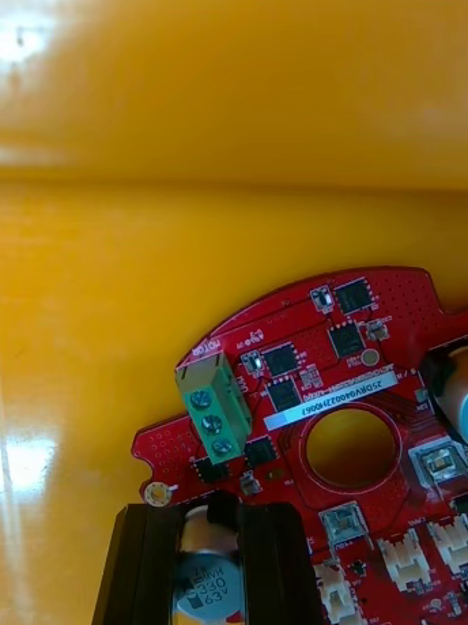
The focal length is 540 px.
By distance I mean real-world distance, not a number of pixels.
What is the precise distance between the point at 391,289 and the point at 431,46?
0.145ft

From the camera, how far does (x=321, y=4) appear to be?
88mm

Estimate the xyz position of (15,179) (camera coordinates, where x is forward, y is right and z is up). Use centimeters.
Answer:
(9.7, -4.1, 2.5)

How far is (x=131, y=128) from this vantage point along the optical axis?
0.310ft

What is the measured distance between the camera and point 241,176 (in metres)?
0.098

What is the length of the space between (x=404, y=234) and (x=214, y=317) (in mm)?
41

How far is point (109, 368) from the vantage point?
113 millimetres

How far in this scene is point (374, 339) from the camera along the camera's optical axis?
0.109 meters

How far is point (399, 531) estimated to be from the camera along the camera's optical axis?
0.389 feet

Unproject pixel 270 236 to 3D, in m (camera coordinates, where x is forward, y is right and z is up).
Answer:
(0.102, 0.007, 0.015)

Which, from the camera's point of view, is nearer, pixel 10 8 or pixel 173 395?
pixel 10 8

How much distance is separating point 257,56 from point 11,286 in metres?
0.065

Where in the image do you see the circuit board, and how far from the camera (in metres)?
(366, 447), 0.119 metres

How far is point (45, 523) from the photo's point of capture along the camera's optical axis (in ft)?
0.422

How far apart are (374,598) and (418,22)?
4.62 inches

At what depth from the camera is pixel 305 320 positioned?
0.107 meters

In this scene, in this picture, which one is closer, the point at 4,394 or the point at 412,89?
the point at 412,89
